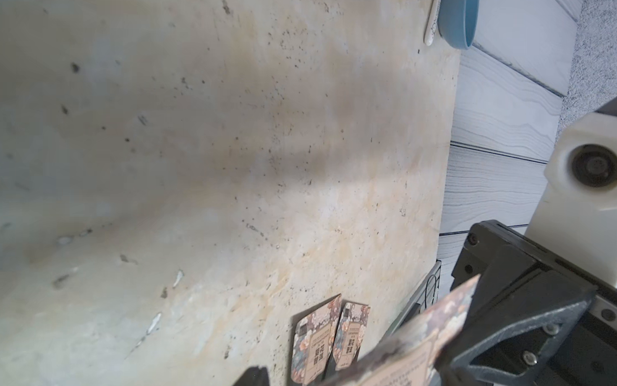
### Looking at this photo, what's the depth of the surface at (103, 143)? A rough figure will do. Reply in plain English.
The surface at (103, 143) is at a depth of 0.12 meters.

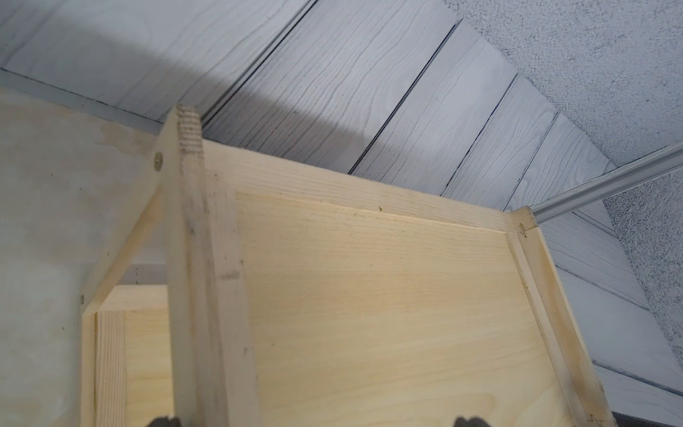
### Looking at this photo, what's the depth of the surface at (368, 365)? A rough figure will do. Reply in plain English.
The surface at (368, 365) is at a depth of 0.15 meters.

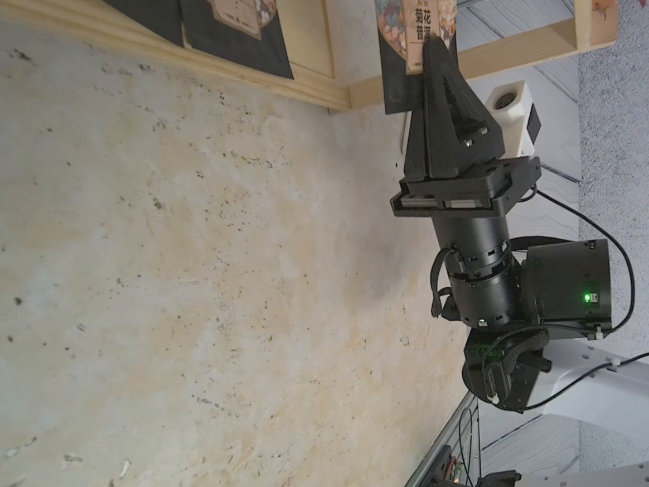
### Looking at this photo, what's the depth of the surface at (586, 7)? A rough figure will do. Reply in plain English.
The surface at (586, 7) is at a depth of 0.18 meters.

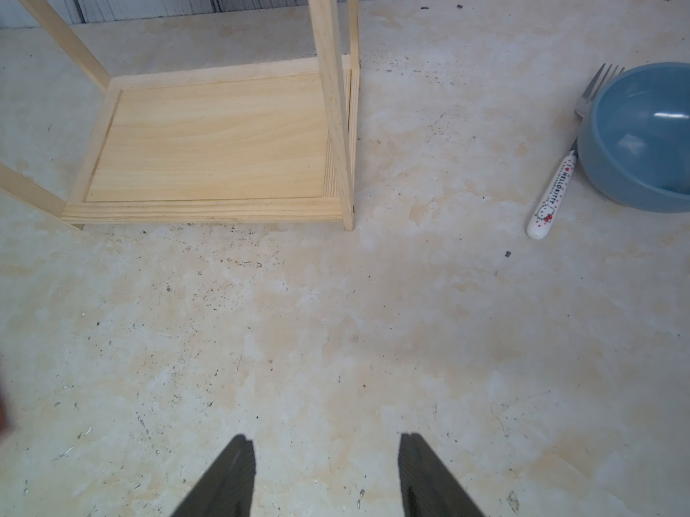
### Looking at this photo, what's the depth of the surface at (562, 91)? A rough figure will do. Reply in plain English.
The surface at (562, 91) is at a depth of 0.30 meters.

